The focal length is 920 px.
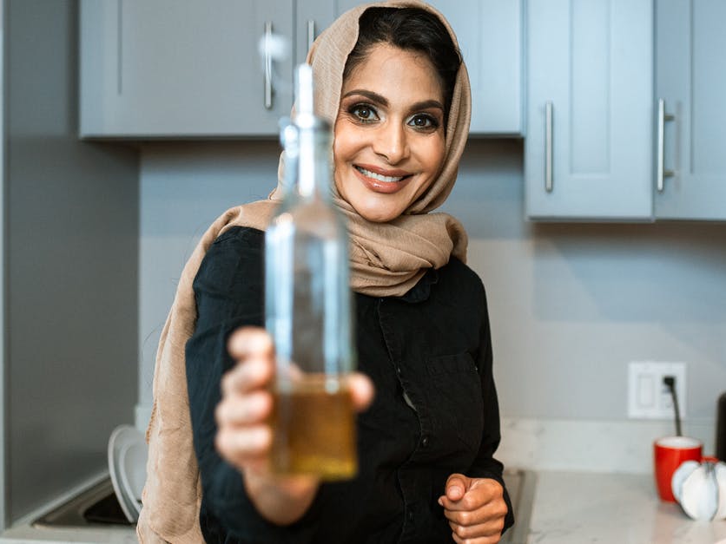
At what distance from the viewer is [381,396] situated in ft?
3.41

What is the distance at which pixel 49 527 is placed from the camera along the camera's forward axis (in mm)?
1598

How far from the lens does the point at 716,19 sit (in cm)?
159

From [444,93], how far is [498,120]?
49 cm

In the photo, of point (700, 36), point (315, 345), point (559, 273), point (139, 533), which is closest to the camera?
point (315, 345)

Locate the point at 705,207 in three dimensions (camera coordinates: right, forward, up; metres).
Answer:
(0.60, 1.61, 0.11)

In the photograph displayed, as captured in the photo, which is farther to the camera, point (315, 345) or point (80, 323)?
point (80, 323)

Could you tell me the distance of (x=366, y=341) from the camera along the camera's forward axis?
3.52ft

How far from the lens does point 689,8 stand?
161 cm

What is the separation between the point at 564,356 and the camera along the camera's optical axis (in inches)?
78.9

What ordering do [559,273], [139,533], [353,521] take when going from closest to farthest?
[353,521] < [139,533] < [559,273]

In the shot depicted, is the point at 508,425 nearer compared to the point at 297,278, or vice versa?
the point at 297,278

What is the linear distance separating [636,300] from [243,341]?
166 cm

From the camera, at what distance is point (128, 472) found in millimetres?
1813

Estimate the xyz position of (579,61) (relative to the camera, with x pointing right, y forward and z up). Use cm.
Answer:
(38, 162, 37)

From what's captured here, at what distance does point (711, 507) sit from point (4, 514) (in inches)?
47.8

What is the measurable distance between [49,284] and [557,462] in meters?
1.11

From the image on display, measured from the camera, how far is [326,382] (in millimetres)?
437

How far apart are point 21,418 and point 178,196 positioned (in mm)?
691

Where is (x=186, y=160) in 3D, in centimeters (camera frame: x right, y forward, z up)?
(-40, 211, 26)

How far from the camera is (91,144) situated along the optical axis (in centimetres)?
187

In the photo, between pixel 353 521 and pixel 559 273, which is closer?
pixel 353 521

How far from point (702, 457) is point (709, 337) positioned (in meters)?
0.31
